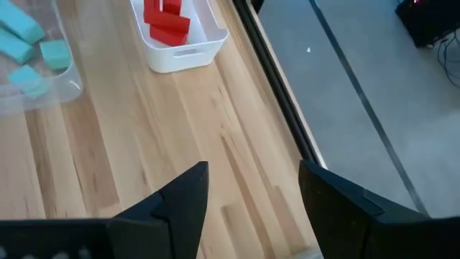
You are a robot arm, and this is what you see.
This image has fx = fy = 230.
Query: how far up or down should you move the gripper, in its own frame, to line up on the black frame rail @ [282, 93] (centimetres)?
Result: down by 4.0 cm
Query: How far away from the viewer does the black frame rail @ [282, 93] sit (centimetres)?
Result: ~46.9 cm
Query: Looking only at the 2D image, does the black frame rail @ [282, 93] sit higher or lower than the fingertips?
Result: higher
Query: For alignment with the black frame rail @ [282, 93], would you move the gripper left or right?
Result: right
